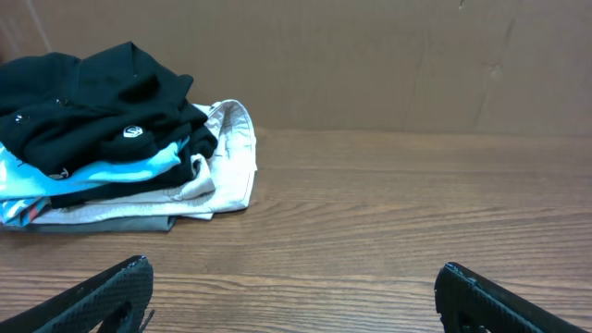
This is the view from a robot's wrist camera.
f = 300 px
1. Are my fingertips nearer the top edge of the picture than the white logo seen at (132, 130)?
No.
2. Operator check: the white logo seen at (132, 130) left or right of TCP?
Hmm, left.
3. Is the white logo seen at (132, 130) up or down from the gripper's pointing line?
Move down.
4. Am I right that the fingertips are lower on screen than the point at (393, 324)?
No.
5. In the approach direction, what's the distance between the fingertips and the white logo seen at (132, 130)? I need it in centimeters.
The white logo seen at (132, 130): 21.8 cm.
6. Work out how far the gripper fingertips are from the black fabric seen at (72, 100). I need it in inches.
12.5 in away.
